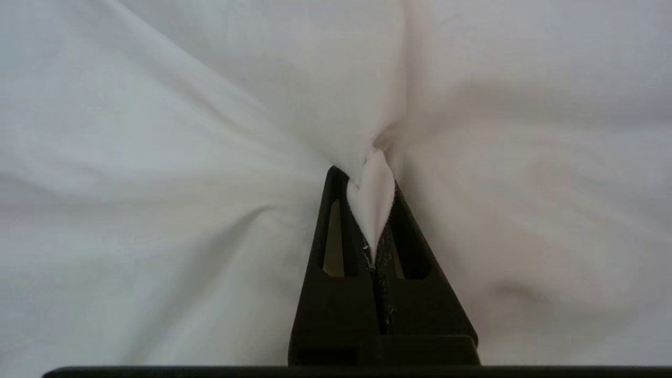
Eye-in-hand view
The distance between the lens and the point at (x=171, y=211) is 0.167 m.
